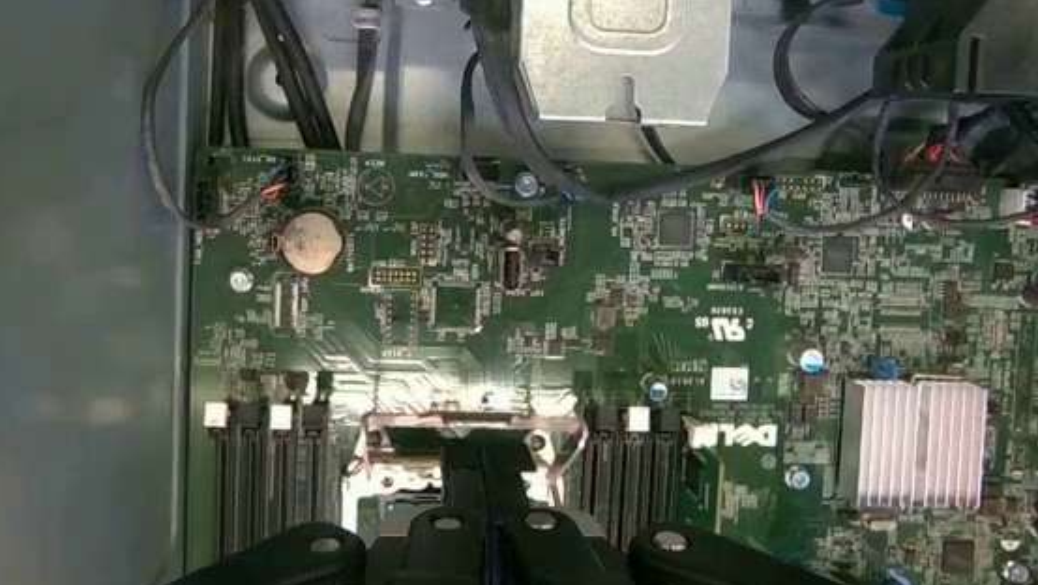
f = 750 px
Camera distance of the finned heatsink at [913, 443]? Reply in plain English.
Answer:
The distance between the lens and the finned heatsink at [913, 443] is 252 mm.
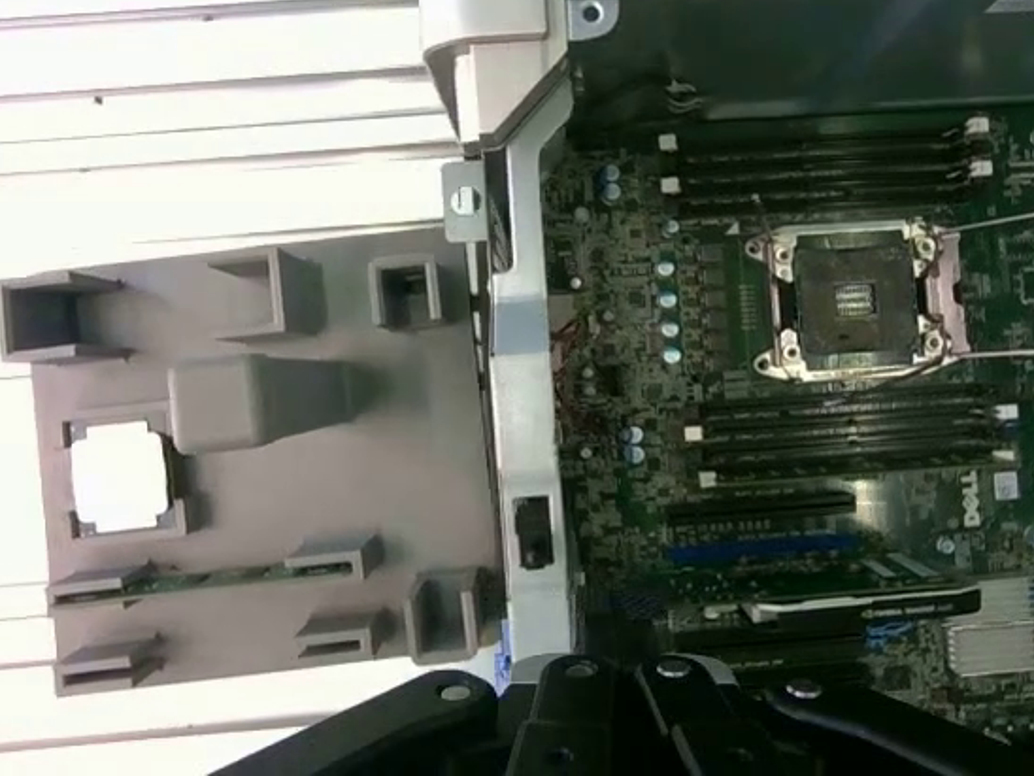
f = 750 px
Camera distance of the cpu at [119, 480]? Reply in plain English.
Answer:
The distance between the lens and the cpu at [119, 480] is 347 mm.
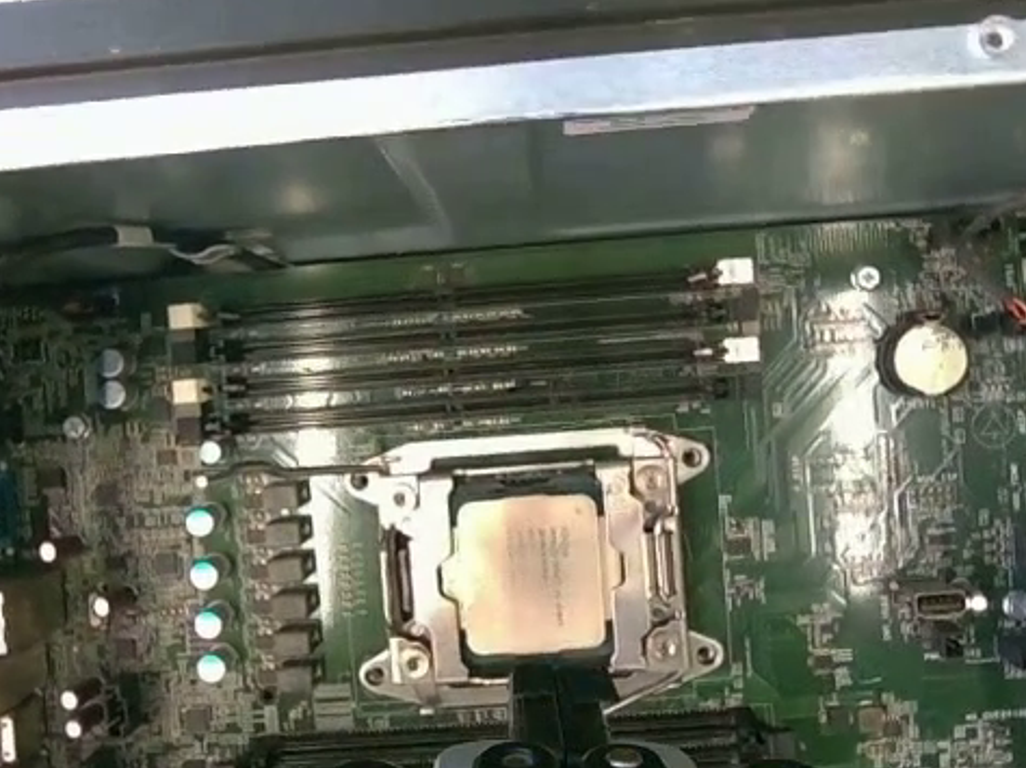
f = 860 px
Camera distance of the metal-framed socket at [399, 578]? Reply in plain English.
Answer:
The distance between the lens and the metal-framed socket at [399, 578] is 242 mm.
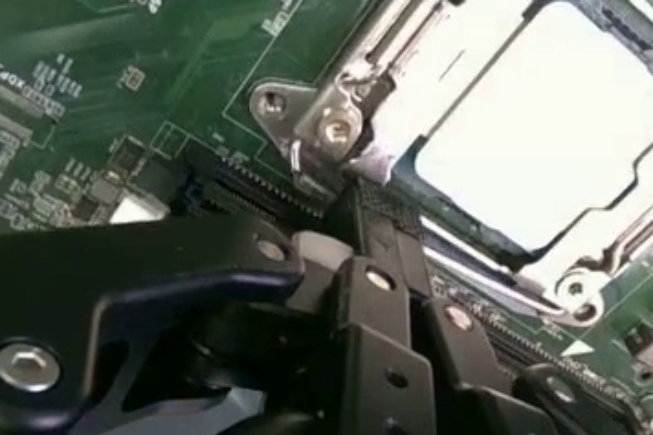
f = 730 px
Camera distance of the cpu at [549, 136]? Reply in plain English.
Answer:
The distance between the lens and the cpu at [549, 136] is 147 mm.
